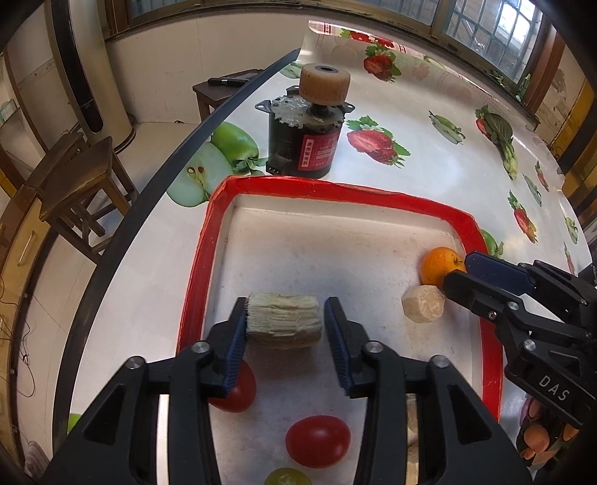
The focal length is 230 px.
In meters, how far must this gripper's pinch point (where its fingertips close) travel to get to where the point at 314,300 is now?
0.022

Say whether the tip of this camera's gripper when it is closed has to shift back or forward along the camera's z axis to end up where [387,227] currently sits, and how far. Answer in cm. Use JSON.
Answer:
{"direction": "forward", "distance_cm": 3.7}

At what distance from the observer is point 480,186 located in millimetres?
217

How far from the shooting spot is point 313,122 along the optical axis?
143mm

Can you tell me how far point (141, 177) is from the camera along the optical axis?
1.182 meters

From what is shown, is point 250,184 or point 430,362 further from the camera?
point 250,184

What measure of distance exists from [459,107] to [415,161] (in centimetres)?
30.3

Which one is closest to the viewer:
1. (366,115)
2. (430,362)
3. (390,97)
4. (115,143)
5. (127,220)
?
(430,362)

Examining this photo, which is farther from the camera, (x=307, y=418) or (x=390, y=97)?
(x=390, y=97)

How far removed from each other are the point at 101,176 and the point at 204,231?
2.512 feet

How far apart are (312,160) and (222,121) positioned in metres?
0.087

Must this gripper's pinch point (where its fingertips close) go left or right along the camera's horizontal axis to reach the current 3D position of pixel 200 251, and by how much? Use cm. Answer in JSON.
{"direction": "left", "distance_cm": 4.6}

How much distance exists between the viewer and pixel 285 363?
11.9 cm

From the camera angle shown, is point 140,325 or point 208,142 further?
point 208,142

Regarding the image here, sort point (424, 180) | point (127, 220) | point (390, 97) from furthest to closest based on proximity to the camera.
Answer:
point (390, 97) → point (424, 180) → point (127, 220)

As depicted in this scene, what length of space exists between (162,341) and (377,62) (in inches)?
19.94

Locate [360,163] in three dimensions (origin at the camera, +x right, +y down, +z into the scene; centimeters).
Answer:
(7.2, -7.8, 20.5)

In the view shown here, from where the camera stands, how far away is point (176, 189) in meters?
0.149

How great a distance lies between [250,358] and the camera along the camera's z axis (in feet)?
0.389

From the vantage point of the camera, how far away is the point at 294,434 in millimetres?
83

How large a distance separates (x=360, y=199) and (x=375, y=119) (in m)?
0.175

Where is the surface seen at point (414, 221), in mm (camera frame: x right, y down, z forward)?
(103, -19, 164)

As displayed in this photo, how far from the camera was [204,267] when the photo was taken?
120 millimetres

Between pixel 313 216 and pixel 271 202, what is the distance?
0.106ft

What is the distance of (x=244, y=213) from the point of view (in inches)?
6.41

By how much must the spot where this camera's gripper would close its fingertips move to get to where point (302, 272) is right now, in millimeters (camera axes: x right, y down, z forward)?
(10, -17, 15)

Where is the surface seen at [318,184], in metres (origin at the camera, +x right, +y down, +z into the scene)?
(0.021, -0.039, 0.145)
